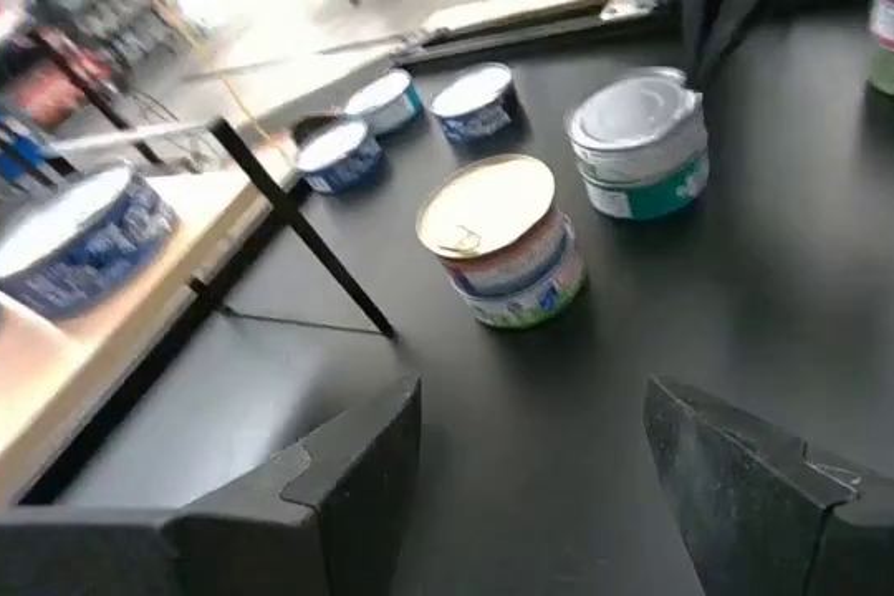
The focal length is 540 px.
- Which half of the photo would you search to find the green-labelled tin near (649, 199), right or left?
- right
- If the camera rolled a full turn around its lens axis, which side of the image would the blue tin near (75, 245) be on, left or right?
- left
